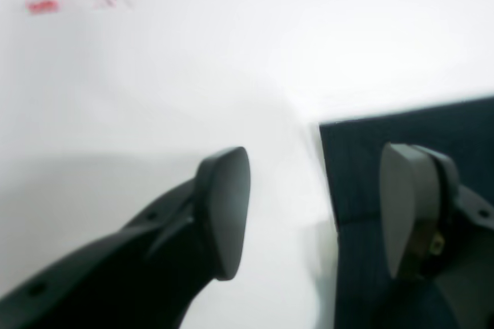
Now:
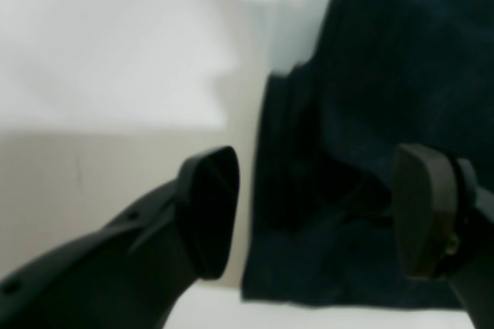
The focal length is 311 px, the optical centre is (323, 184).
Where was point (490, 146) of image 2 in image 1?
out of view
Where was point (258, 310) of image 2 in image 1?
out of view
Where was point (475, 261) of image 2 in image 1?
on the gripper
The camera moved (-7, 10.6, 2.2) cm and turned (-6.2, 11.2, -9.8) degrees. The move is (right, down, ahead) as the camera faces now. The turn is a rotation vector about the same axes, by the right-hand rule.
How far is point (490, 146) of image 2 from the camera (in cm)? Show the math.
Same point in image 1: out of view, so can't triangulate
Estimated depth: about 16.4 cm
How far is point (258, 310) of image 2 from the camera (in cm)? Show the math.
Same point in image 1: out of view, so can't triangulate
Estimated depth: about 16.4 cm
